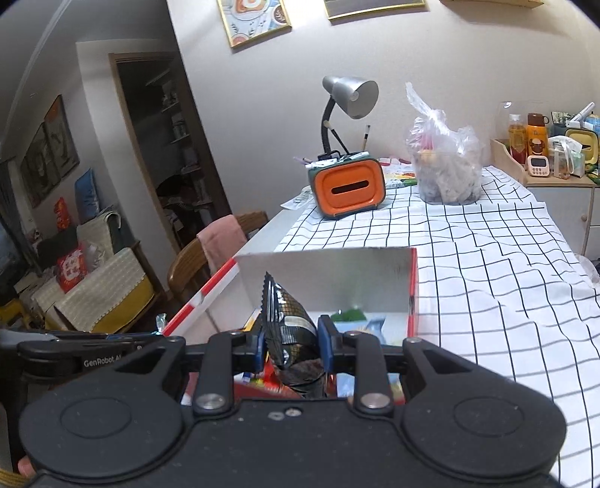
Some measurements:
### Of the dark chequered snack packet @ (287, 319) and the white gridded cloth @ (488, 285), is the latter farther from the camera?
yes

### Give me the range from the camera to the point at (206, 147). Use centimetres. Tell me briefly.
I'd say 257.4 cm.

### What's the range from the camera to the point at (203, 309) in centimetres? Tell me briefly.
Looks like 36.1 cm.

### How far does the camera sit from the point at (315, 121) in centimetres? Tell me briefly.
Its depth is about 102.8 cm.

